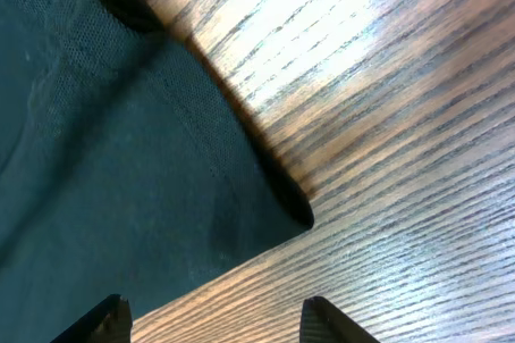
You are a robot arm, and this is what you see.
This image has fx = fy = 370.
<question>is the black fabric @ [62, 186] on the gripper's right side
(yes/no)</question>
<answer>No</answer>
<question>Would moving the gripper 200 millimetres in its pointing direction leave it still before the black fabric @ [62, 186]? (yes/no)</question>
<answer>No</answer>
